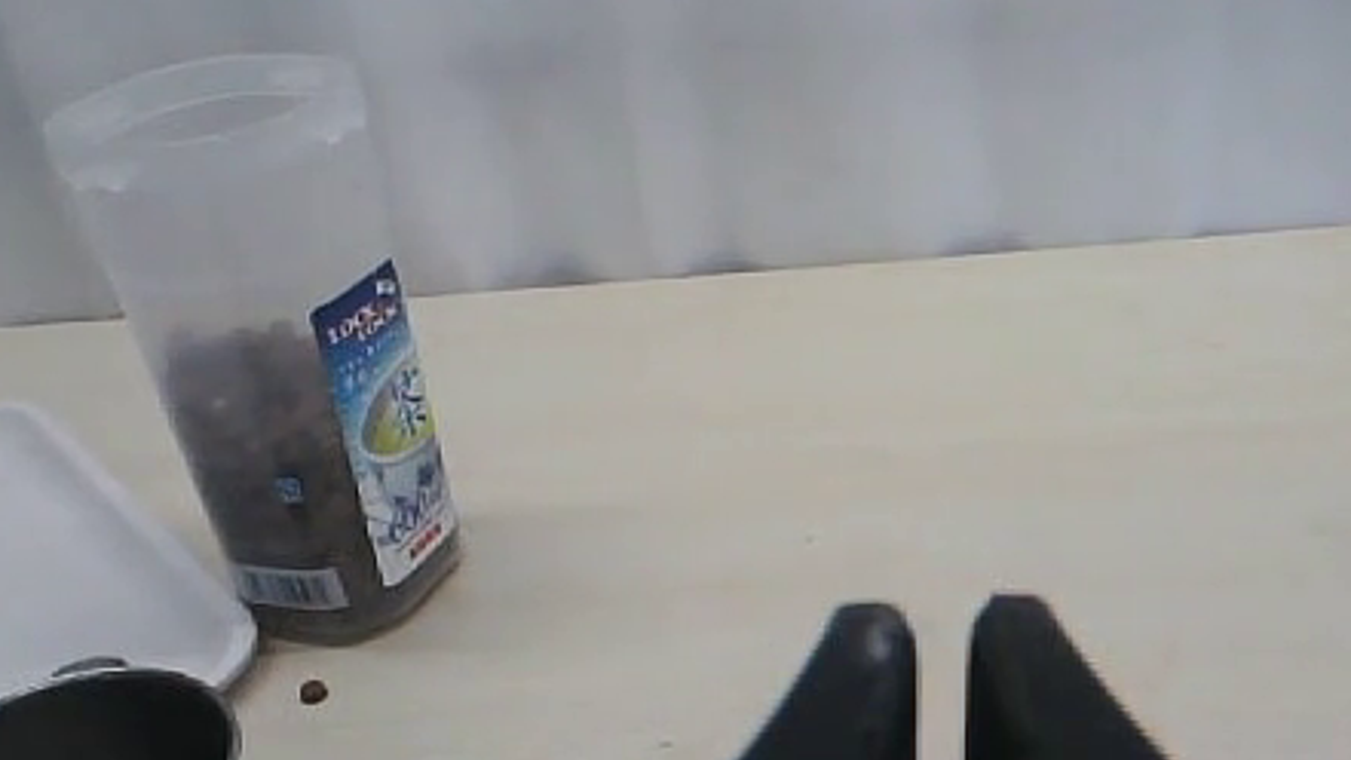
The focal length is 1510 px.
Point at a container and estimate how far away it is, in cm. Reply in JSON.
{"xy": [222, 173], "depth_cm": 40.7}
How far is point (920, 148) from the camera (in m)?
0.698
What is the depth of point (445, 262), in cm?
73.0
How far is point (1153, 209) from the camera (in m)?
0.715
